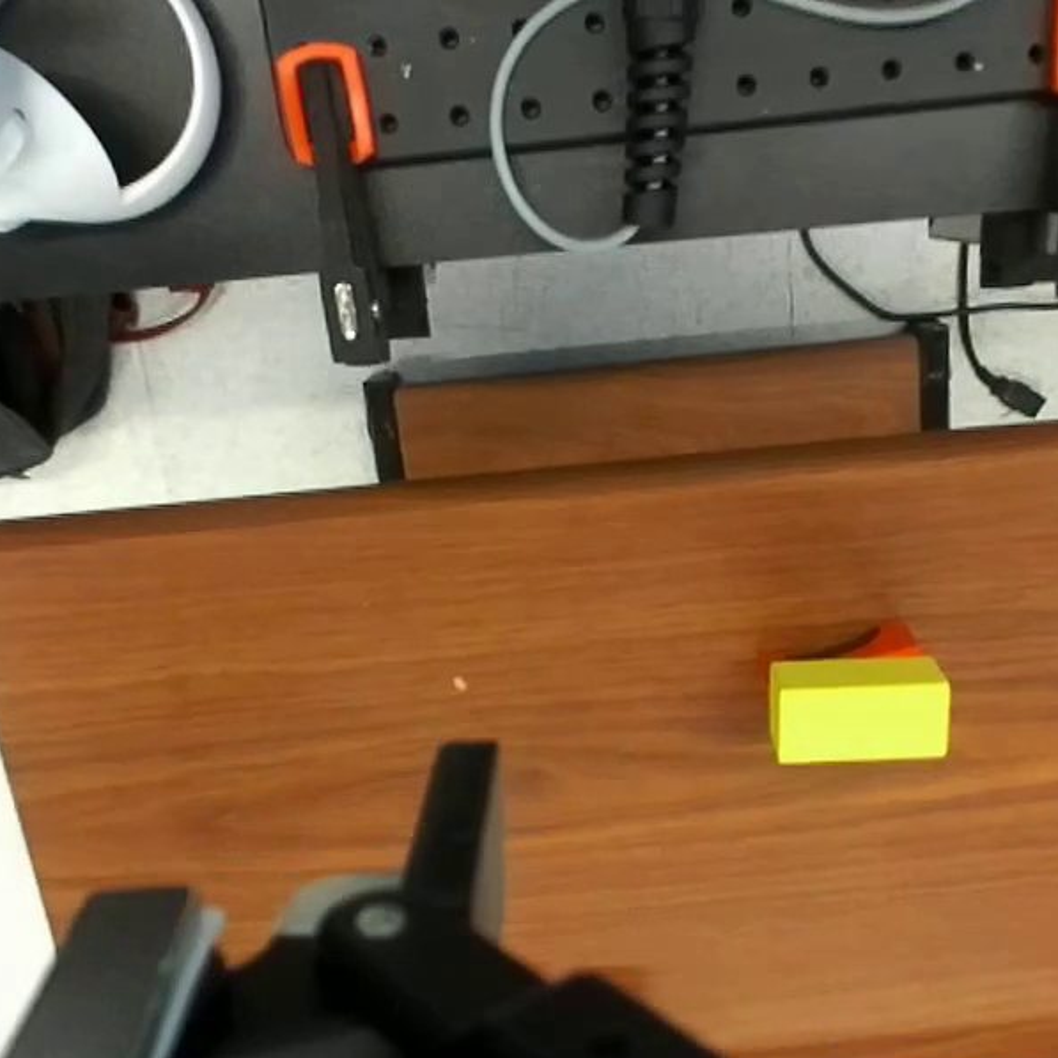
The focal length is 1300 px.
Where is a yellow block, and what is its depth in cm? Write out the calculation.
Position in the image: (862, 713)
Edges: (769, 713), (950, 706)
Size in the image = sqrt((950 - 769)^2 + (713 - 706)^2) = 181 px
True size ≈ 6.4 cm
Distance from the camera = focal length * true size / size in the image = 1300 * 6.4 / 181 = 46.0 cm
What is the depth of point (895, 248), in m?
1.224
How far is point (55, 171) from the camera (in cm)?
44.7
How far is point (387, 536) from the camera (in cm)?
50.0
